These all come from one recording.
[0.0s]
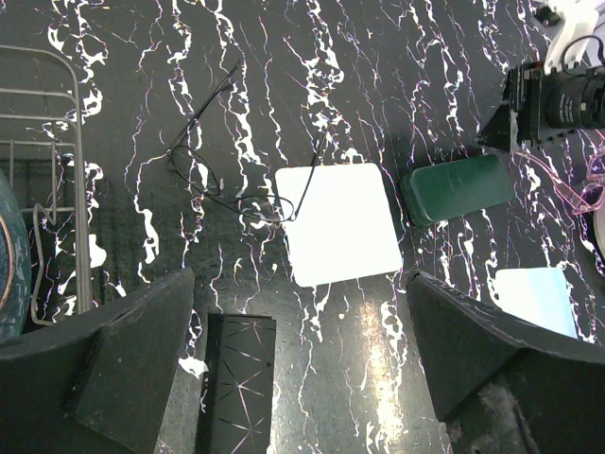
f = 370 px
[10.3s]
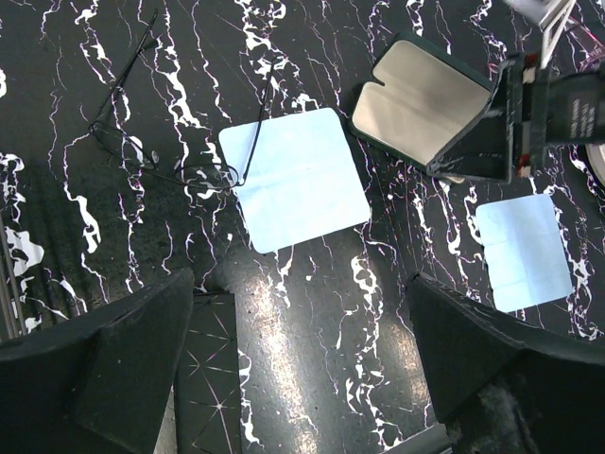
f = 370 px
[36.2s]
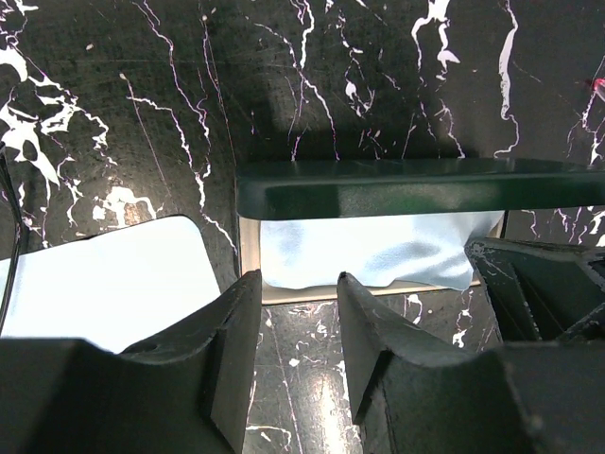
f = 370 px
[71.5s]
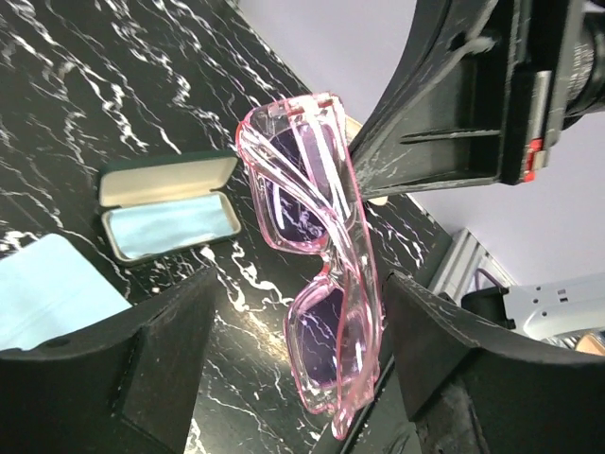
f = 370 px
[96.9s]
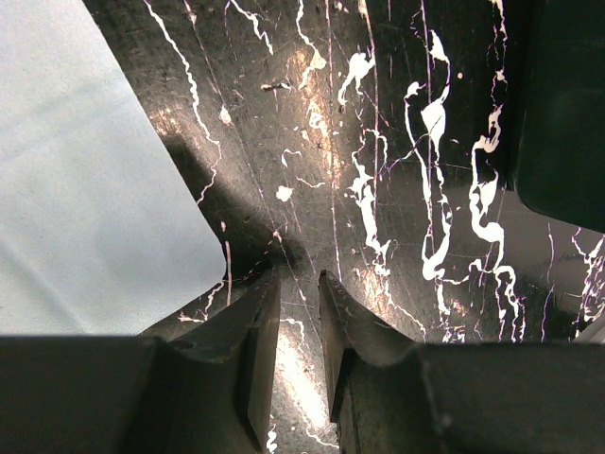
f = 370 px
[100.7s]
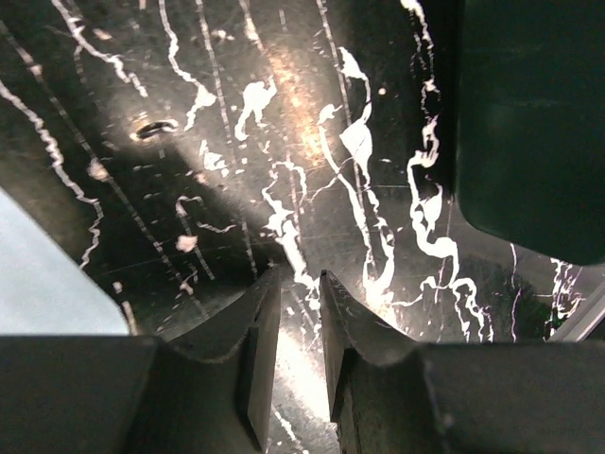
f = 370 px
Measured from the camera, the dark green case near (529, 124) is 5.3 inches away.
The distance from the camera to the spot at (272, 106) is 5.2 inches.
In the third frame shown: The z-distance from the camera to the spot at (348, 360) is 4.6 inches.
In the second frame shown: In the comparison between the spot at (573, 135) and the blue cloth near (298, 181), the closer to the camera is the spot at (573, 135).
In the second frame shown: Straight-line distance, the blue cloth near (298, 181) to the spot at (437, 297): 11.5 inches.
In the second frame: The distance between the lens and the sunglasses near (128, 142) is 13.7 inches.
